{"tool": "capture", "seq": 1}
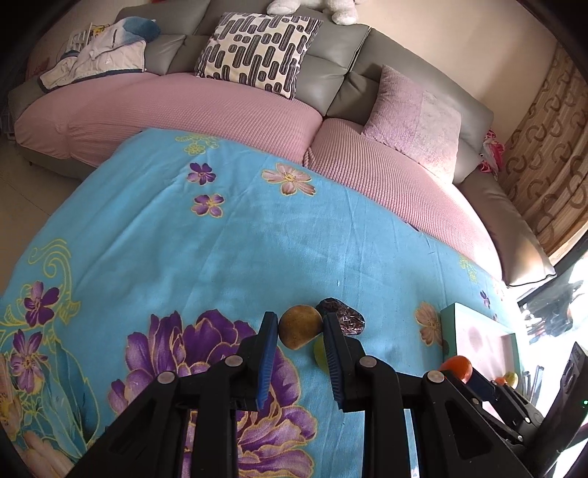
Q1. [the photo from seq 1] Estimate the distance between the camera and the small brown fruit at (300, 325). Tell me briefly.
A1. About 11 cm.

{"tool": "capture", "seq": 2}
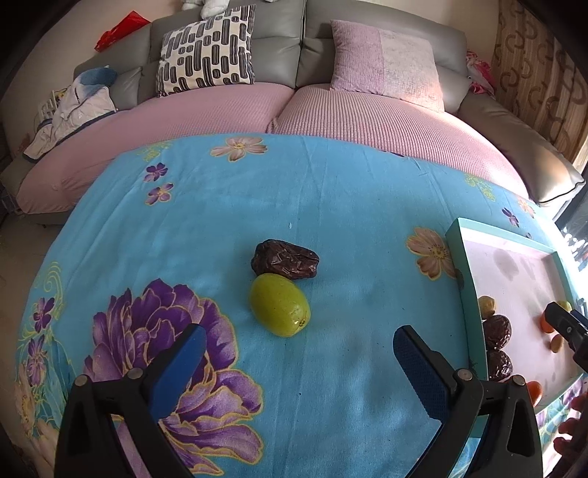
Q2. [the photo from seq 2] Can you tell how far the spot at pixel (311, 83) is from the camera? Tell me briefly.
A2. Estimated at 68 cm.

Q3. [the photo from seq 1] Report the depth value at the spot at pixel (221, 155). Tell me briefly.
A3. Close to 31 cm.

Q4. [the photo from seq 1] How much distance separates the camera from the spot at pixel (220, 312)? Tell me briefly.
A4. 19 cm or so.

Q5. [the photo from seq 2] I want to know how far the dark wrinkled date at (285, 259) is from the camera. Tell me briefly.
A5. Maybe 18 cm.

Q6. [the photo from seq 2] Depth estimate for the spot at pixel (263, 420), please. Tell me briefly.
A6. It's 13 cm away.

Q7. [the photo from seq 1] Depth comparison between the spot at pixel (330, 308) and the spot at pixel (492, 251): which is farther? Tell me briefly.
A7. The spot at pixel (492, 251) is more distant.

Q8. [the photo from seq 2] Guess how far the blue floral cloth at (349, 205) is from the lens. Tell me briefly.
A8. Roughly 25 cm.

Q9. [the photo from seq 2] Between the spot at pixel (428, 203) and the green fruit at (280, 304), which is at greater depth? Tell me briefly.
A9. The spot at pixel (428, 203) is more distant.

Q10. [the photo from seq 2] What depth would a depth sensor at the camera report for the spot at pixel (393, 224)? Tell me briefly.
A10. 24 cm.

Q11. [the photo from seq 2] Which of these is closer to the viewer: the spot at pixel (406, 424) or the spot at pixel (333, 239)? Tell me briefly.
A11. That's the spot at pixel (406, 424).

